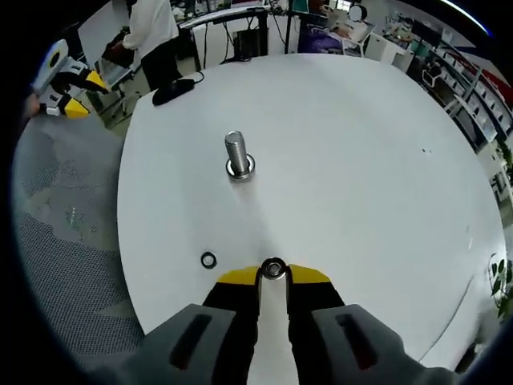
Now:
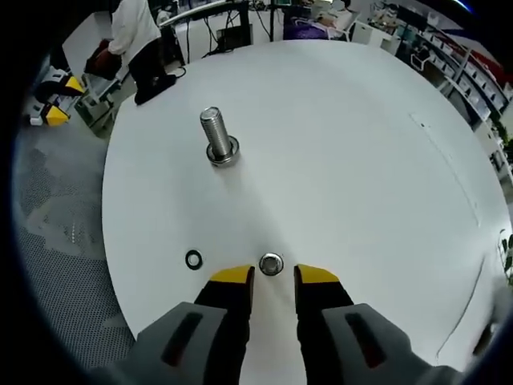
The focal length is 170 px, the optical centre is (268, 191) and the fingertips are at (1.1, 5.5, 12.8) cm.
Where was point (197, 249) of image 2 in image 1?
[212, 251]
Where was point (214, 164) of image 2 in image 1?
[231, 178]
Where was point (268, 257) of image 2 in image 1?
[272, 261]
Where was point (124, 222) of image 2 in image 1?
[139, 222]
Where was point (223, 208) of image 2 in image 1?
[237, 218]
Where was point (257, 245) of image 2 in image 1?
[262, 249]
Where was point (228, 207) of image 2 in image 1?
[241, 217]
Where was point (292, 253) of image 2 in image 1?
[290, 256]
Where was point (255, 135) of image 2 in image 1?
[267, 147]
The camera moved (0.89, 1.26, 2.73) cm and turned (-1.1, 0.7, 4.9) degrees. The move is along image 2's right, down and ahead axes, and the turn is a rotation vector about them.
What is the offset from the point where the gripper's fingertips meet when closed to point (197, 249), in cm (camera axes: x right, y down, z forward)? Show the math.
Same point in image 1: (212, 251)
Lens distortion: too large to triangulate
Depth ≈ 14.4 cm
Right of the camera ≈ -6.7 cm
Down from the camera ≈ 5.5 cm
Offset = (right, down, depth) - fingertips = (-6.7, 5.5, 14.4) - (1.1, 5.5, 12.8) = (-7.8, 0.0, 1.6) cm
Is that point where the fingertips would close? no
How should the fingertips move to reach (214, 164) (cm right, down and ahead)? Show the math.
Same point in image 1: (231, 178)
Lens distortion: too large to triangulate
Depth ≈ 18.3 cm
Right of the camera ≈ -6.1 cm
Down from the camera ≈ -3.1 cm
Offset = (right, down, depth) - fingertips = (-6.1, -3.1, 18.3) - (1.1, 5.5, 12.8) = (-7.2, -8.6, 5.5) cm
Is that point where the fingertips would close? no
